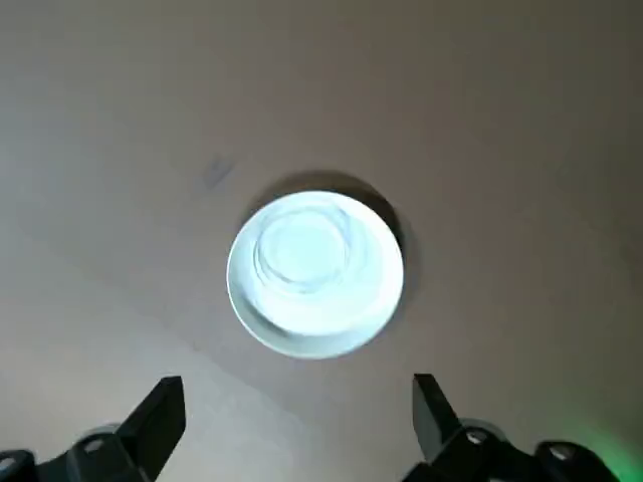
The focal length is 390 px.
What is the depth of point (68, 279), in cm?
41.8
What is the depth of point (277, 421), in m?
0.48
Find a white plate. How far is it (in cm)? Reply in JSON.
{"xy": [315, 266], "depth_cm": 42.9}
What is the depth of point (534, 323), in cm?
46.6
